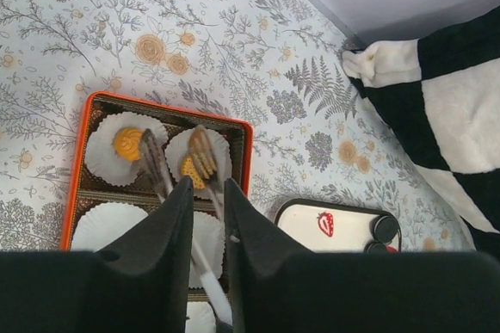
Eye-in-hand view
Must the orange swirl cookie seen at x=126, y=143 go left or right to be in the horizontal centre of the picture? right
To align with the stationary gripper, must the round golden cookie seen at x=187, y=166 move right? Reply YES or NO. YES
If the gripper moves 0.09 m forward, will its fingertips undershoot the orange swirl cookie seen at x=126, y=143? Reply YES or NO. YES
